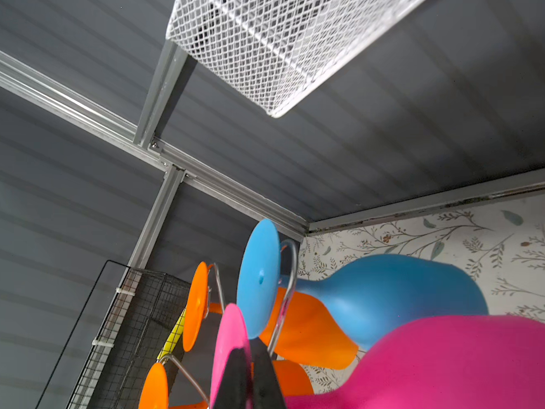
The point at (86,371) to the point at (186,91), how far, in cm? -> 48.9 centimetres.
The point at (423,24) to the point at (178,29), how far, in cm? -> 23.6 centimetres.
The point at (375,305) to the point at (442,49), how far, in cm? -> 25.9 centimetres.
does the camera sit more than 10 centimetres from the point at (442,49)
Reply YES or NO. -> YES.
Report the depth value at the point at (423,24). I need it in cm. -> 28.3 centimetres.
Let me know the depth of the point at (186,91). I need it in cm. -> 44.8 centimetres.
Between the point at (375,305) and the point at (86,371), which is at greater depth? -> The point at (86,371).
